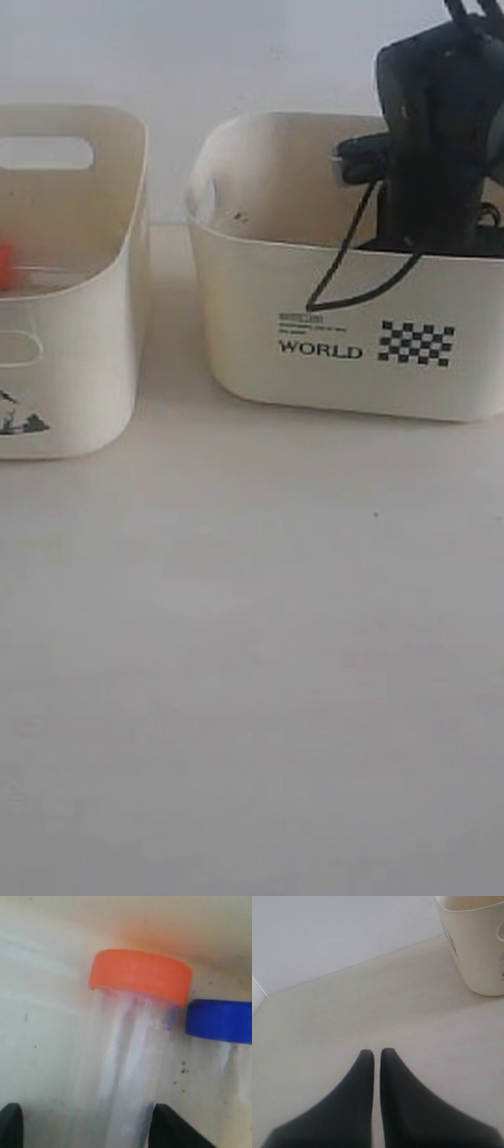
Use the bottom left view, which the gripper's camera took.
Query: How do I reposition the tool tip sideways and up or down so it's aimed at the blue-capped tube seen at (239,1075)?
Result: right: 57 millimetres; up: 17 millimetres
Query: How do I reposition the tool tip sideways and up or down so it's aimed at the orange-capped tube seen at (124,1088)?
Result: right: 13 millimetres; up: 15 millimetres
Query: How far in front of the tool tip does the blue-capped tube seen at (239,1075) sit along the gripper's pointing direction, ignoring sideways offset?
Result: 8 millimetres
